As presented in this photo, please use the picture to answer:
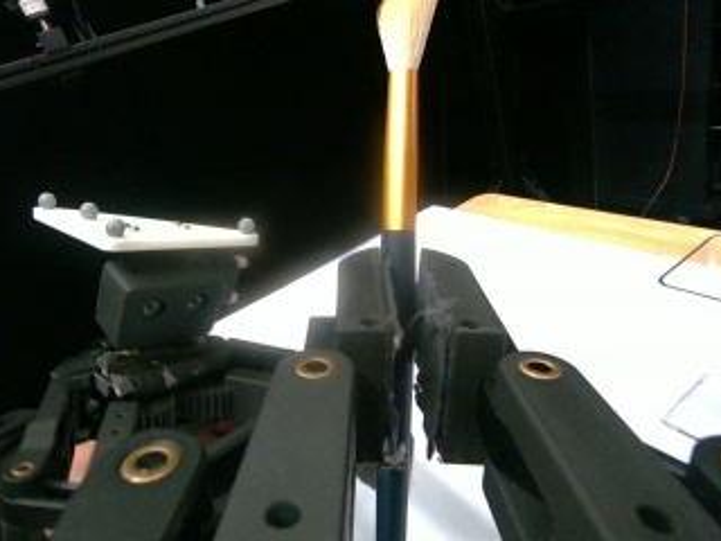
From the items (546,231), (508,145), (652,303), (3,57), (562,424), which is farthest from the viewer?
(508,145)

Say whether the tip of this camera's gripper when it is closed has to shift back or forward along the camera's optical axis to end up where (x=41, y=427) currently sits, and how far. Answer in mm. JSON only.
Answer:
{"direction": "forward", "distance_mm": 36}

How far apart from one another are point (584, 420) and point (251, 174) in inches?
42.66

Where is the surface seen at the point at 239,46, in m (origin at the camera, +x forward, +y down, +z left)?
(1.012, -0.468, 0.252)

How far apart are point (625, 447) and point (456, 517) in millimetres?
257

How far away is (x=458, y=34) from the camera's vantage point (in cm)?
140.5

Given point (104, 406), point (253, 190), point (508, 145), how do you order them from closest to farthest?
1. point (104, 406)
2. point (253, 190)
3. point (508, 145)

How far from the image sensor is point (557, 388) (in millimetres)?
66

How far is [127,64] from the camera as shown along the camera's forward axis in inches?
35.11

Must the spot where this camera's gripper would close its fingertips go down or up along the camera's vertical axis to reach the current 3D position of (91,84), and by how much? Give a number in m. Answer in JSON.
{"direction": "up", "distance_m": 0.340}

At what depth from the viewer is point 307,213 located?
1.198 m

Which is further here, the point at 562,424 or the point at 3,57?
the point at 3,57

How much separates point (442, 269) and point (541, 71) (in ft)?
5.160

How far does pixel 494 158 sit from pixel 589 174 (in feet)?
0.926

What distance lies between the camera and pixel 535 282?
0.464m

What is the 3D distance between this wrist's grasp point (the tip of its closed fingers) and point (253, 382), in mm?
99

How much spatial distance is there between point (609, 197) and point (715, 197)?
29.0 centimetres

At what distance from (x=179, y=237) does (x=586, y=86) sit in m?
1.472

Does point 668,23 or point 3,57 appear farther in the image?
point 668,23

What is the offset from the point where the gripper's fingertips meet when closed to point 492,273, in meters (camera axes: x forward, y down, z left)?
(0.384, -0.003, -0.126)

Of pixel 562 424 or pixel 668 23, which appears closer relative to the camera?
pixel 562 424

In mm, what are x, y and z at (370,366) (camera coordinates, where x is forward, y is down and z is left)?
(76, 15, -2)

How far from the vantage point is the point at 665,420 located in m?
0.296

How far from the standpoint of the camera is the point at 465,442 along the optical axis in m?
0.079

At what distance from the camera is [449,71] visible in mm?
1412

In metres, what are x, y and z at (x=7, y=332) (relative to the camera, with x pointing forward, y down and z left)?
(0.862, 0.112, 0.634)

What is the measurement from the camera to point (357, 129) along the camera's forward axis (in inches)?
48.78
